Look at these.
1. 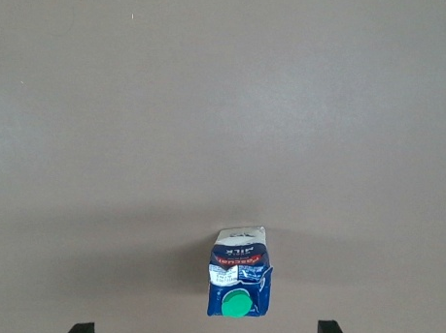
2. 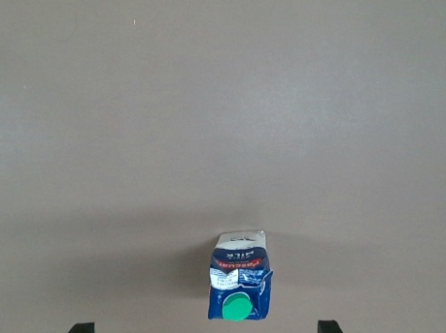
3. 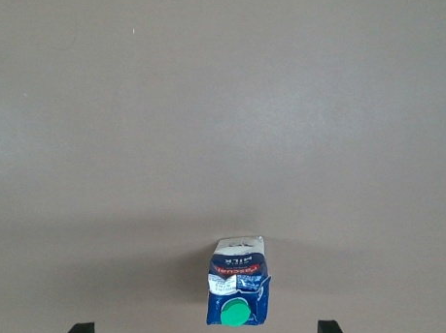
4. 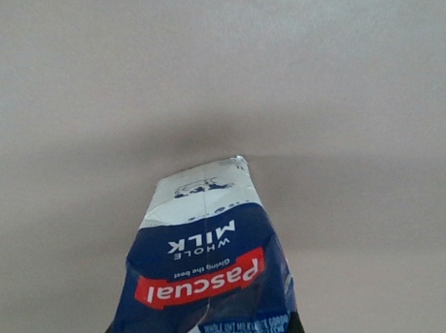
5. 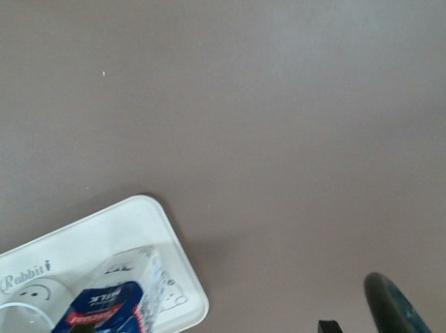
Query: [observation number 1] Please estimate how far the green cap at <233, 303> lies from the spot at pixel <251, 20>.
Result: That's roughly 420 mm.
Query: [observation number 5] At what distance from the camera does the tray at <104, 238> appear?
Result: Looks like 544 mm.
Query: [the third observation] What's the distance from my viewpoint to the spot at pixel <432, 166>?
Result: Its depth is about 600 mm.
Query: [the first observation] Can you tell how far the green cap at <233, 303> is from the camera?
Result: I'd say 407 mm.
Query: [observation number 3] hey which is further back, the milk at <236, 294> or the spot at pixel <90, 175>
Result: The spot at pixel <90, 175> sits farther back.
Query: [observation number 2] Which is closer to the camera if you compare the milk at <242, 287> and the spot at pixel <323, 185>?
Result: That's the milk at <242, 287>.
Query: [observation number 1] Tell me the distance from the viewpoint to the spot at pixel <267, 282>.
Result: Maybe 428 mm.
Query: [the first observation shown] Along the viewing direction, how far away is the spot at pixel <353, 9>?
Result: I'd estimate 583 mm.
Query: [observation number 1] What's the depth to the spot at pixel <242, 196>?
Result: Roughly 605 mm.
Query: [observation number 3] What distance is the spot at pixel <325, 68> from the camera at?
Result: Estimated at 602 mm.
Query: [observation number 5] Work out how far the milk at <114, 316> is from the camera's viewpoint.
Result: The depth is 365 mm.
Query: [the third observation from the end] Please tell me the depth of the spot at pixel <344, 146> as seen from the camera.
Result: 605 mm, roughly.
